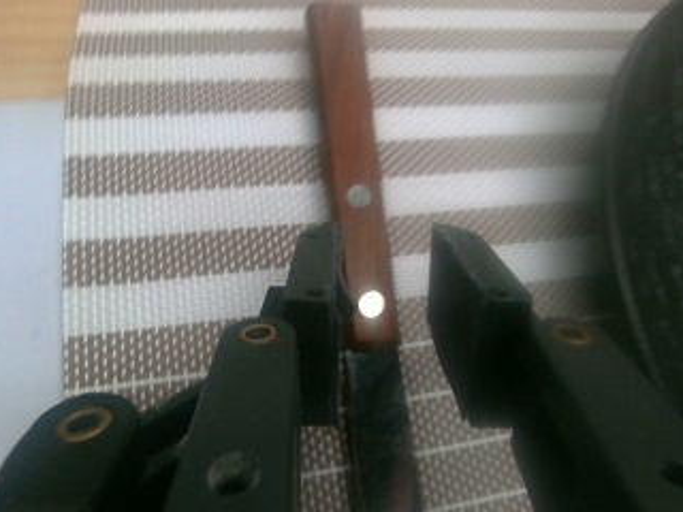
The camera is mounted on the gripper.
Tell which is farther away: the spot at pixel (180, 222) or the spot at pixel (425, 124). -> The spot at pixel (425, 124)
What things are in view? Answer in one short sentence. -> A wooden-handled knife, a striped woven placemat, a dark rounded object and the black gripper fingers are in view.
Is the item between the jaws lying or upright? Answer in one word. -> Lying
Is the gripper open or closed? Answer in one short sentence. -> The gripper is open.
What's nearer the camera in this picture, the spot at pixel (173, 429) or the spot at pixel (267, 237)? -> The spot at pixel (173, 429)
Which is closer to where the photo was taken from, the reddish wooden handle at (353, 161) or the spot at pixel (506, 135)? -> The reddish wooden handle at (353, 161)
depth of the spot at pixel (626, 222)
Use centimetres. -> 11.4 cm
